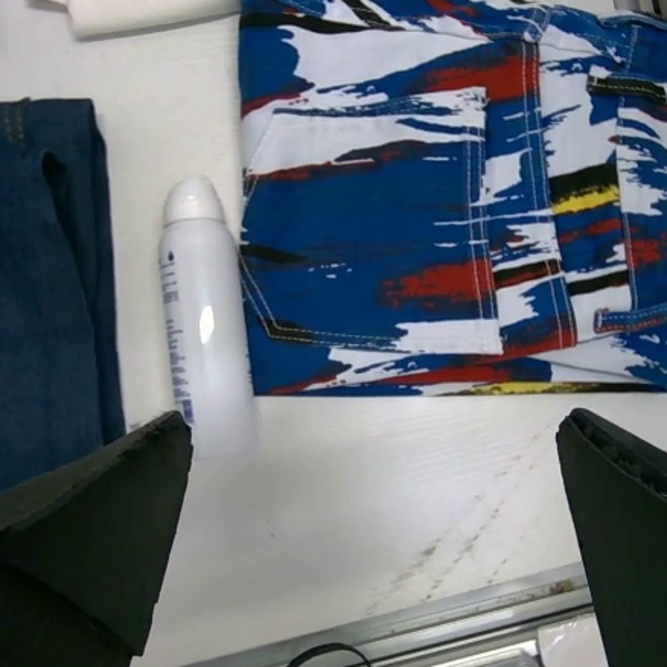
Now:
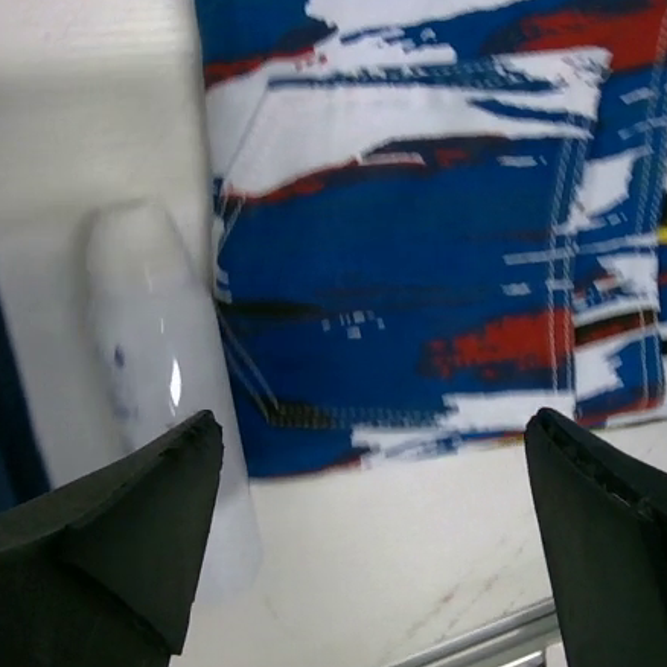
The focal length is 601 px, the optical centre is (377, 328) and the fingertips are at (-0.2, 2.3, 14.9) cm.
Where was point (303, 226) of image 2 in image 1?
[296, 199]
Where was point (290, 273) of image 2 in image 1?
[287, 230]
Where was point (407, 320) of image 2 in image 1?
[367, 266]
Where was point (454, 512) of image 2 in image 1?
[428, 457]
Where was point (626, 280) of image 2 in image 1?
[532, 240]
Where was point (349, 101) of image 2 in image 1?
[324, 126]
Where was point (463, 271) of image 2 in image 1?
[405, 232]
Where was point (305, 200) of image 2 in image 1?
[298, 186]
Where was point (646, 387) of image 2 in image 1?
[558, 317]
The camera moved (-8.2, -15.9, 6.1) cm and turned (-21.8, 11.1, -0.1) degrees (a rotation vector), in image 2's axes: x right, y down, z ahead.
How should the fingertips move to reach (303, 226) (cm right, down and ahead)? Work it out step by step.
Same point in image 1: (296, 199)
Lens distortion: small
Without the rotation = (296, 199) rotated by (21.8, -11.1, 0.1) degrees = (144, -93)
Parallax in y = -93 - 226 = -319 px
Pixels from centre = -93 - 328 = -421 px
Depth = (focal length * move down - pixels from centre * move ahead) / parallax = (601 * (-15.9) - (-421) * 6.1) / (-319) = (-9555.9 - (-2568.1)) / (-319) = -6987.8 / (-319) = 21.9 cm
Right of the camera = (x - centre x) * depth / focal length = (303 - 377) * 21.9 / 601 = -2.7 cm
Down from the camera = (y - centre y) * depth / focal length = (226 - 328) * 21.9 / 601 = -3.7 cm
Offset = (right, down, depth) - fingertips = (-2.7, -3.7, 21.9) - (-0.2, 2.3, 14.9) = (-2.5, -6.0, 7.0) cm
Between the fingers? no
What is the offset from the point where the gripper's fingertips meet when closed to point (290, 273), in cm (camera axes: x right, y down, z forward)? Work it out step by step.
Same point in image 1: (287, 230)
Lens distortion: small
Without the rotation = (287, 230) rotated by (21.8, -11.1, 0.1) degrees = (137, -49)
Parallax in y = -49 - 273 = -322 px
Pixels from centre = -49 - 328 = -377 px
Depth = (focal length * move down - pixels from centre * move ahead) / parallax = (601 * (-15.9) - (-377) * 6.1) / (-322) = (-9555.9 - (-2299.7)) / (-322) = -7256.2 / (-322) = 22.5 cm
Right of the camera = (x - centre x) * depth / focal length = (290 - 377) * 22.5 / 601 = -3.3 cm
Down from the camera = (y - centre y) * depth / focal length = (273 - 328) * 22.5 / 601 = -2.1 cm
Offset = (right, down, depth) - fingertips = (-3.3, -2.1, 22.5) - (-0.2, 2.3, 14.9) = (-3.1, -4.4, 7.6) cm
Between the fingers? no
